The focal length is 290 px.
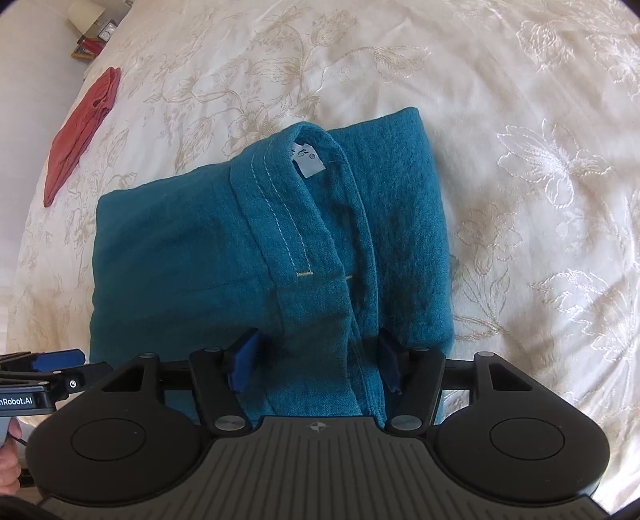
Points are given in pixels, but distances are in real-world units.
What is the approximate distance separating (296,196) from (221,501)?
11.5 cm

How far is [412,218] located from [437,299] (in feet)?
0.124

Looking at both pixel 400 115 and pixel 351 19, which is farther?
pixel 351 19

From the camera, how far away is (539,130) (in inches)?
5.26

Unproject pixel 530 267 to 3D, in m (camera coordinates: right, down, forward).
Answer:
(0.109, -0.001, 0.124)

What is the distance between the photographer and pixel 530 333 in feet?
0.393

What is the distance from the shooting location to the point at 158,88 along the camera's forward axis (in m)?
0.327

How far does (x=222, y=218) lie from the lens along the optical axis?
146 mm

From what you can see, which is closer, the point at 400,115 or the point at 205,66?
the point at 400,115

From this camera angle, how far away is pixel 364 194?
0.432ft

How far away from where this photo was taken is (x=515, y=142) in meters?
0.139

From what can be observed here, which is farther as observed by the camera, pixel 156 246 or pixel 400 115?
pixel 156 246

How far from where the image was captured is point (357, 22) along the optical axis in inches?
8.12

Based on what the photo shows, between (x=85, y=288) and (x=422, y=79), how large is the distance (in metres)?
0.450

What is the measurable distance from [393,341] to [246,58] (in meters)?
0.315

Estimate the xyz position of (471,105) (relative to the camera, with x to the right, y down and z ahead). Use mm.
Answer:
(102, -108, 156)

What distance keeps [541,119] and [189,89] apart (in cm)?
35.7

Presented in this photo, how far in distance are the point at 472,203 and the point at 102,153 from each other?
50.9 cm

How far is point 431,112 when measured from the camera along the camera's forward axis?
6.53 inches

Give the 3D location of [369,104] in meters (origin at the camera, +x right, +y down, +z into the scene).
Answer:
(0.037, -0.116, 0.186)

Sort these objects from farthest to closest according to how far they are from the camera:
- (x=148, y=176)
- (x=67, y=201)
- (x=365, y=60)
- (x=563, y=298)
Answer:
(x=67, y=201)
(x=148, y=176)
(x=365, y=60)
(x=563, y=298)

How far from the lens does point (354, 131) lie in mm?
137

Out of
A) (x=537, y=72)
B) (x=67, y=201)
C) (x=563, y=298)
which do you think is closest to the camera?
(x=563, y=298)
